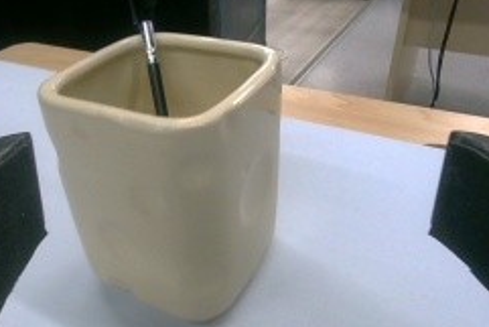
**If the hand sits mid-frame, which side of it, left or right, has less room to spare because of the cup?**
left

**What sign is the cup's horizontal offset from centre if leftward counts as positive, negative or positive?**
positive

